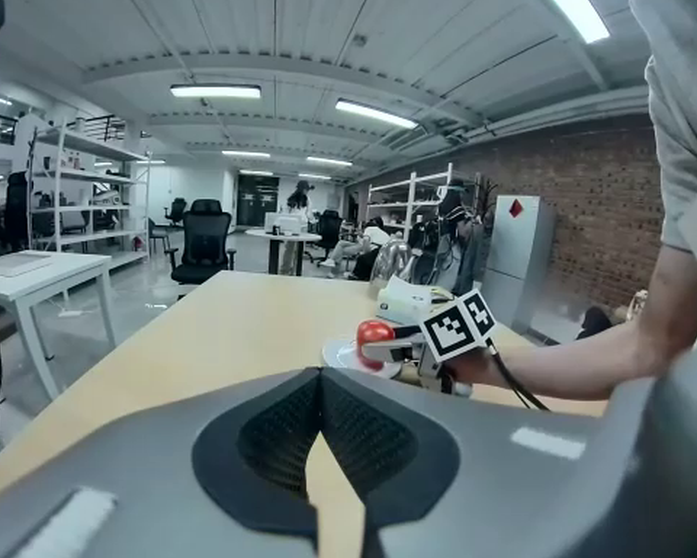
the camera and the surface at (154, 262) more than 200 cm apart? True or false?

true

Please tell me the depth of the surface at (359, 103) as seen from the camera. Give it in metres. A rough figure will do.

It's roughly 2.34 m from the lens.

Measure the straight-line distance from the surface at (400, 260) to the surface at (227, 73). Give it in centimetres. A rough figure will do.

322 cm or so.

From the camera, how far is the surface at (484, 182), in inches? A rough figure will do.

The camera is 118 in from the surface at (484, 182).

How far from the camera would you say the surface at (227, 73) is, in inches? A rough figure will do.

Somewhere near 72 in.

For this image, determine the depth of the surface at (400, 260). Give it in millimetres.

About 739 mm from the camera.

